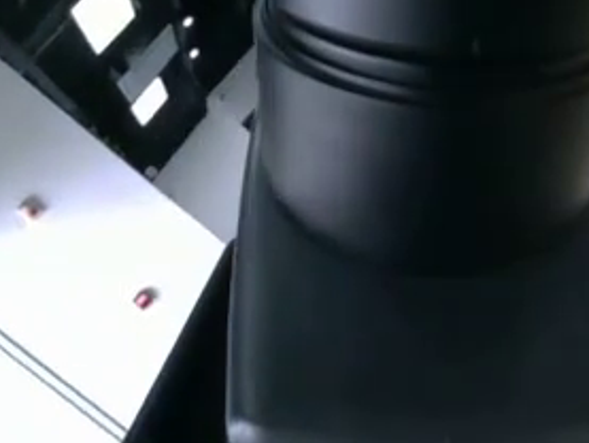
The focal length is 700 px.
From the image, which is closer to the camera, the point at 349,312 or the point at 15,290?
the point at 349,312

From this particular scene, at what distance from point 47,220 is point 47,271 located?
215 mm

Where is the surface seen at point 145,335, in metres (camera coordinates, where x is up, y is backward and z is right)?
(-0.494, -3.002, -0.628)

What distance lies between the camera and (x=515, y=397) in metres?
0.060

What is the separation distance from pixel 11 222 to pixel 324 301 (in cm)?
314.2

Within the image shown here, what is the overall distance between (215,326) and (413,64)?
0.155 feet

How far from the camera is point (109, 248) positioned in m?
3.019

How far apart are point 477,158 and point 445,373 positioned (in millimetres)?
20

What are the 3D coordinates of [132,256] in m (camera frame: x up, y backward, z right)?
(-0.157, -3.029, -0.682)

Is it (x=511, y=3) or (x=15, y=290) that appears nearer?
(x=511, y=3)

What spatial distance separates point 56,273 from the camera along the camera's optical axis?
9.783ft

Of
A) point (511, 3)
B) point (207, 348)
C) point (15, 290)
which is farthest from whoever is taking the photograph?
point (15, 290)

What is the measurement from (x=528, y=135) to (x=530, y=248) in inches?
0.54

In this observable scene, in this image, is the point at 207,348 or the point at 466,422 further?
the point at 207,348

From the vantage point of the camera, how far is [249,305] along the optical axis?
6.7 cm

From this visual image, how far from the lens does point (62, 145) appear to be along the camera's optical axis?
304.3 centimetres

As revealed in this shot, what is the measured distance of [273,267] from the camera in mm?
70

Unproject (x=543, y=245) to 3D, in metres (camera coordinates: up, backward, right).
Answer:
(-0.003, -0.071, 0.026)

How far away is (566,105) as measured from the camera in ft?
0.201

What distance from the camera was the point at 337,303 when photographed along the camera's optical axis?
67 mm

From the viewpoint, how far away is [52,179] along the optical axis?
3021 millimetres

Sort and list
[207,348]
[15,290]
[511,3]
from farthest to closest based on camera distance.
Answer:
[15,290]
[207,348]
[511,3]

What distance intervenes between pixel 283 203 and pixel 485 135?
0.024 m
